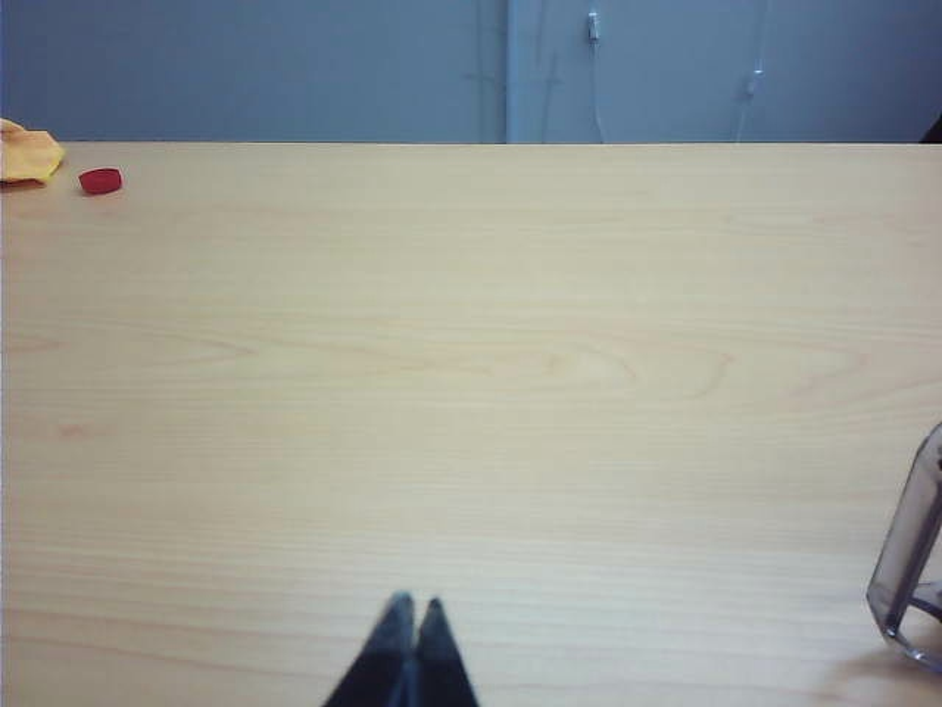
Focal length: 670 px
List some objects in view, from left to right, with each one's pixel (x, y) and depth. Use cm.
1. yellow cloth: [25, 153]; 61.1 cm
2. red bottle cap: [108, 180]; 58.4 cm

